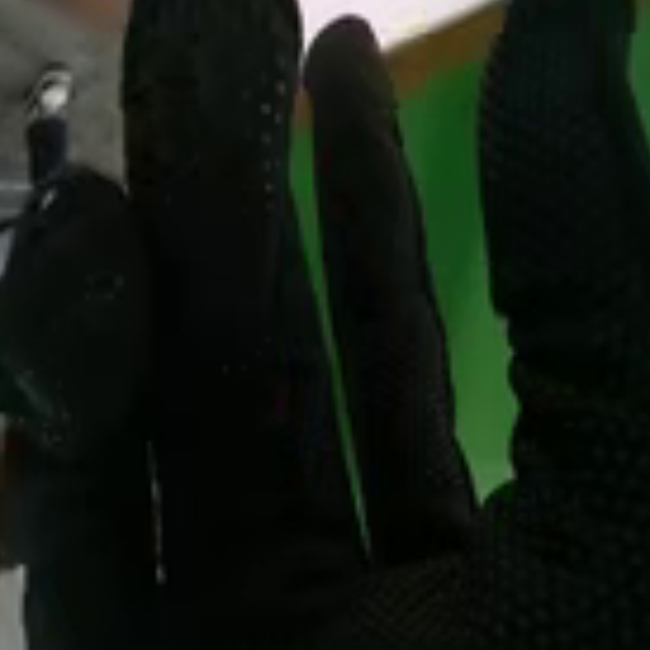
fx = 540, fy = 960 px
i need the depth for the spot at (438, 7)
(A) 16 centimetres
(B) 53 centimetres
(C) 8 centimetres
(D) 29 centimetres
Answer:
(D) 29 centimetres
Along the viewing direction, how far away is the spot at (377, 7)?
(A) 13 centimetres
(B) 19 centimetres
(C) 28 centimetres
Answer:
(C) 28 centimetres
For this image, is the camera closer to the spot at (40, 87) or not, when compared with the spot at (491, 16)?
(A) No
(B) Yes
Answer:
(A) No
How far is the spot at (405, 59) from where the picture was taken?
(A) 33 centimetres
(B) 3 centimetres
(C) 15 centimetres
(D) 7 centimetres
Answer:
(A) 33 centimetres
